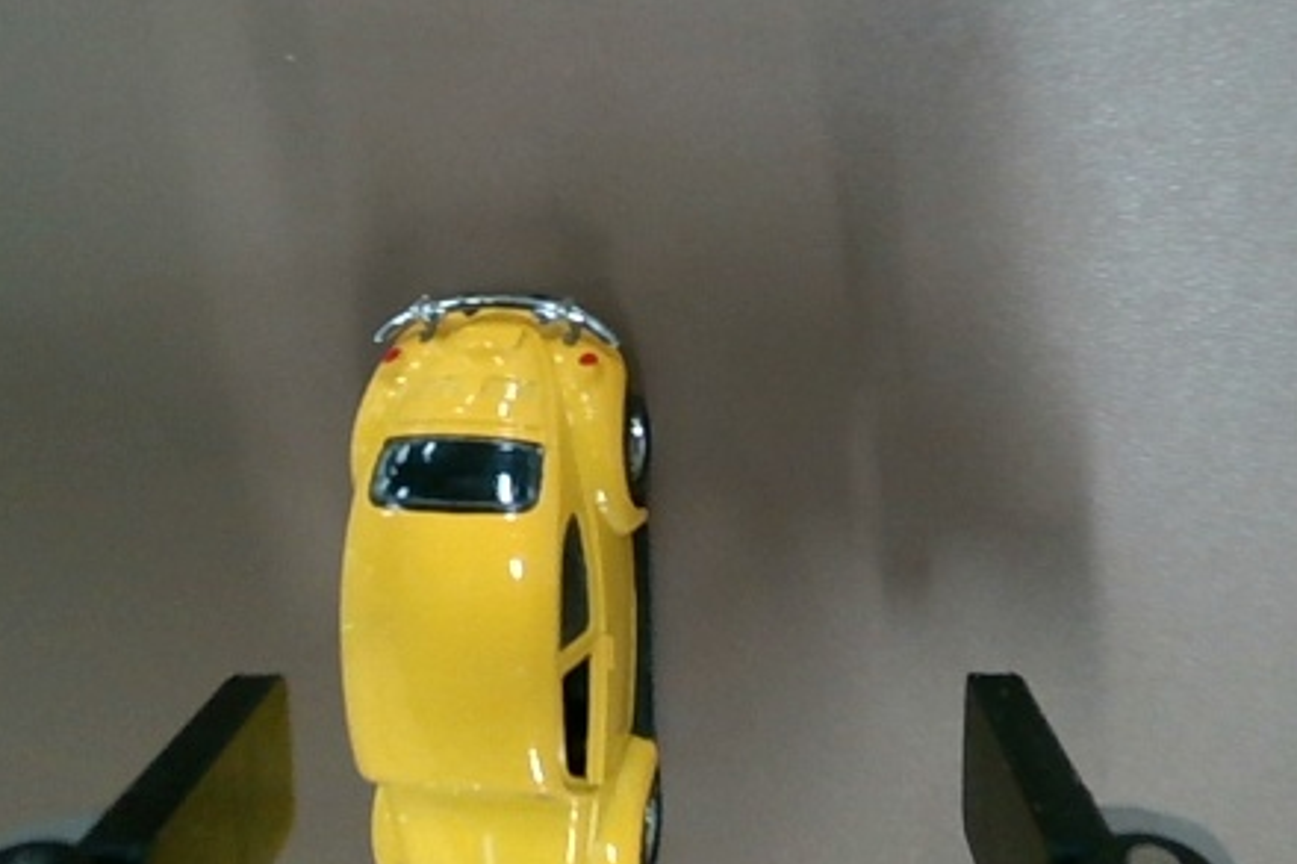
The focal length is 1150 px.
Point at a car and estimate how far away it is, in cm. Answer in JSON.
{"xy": [493, 591], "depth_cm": 16.6}
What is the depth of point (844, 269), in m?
0.185
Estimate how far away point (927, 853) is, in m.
0.198
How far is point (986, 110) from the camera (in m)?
0.178
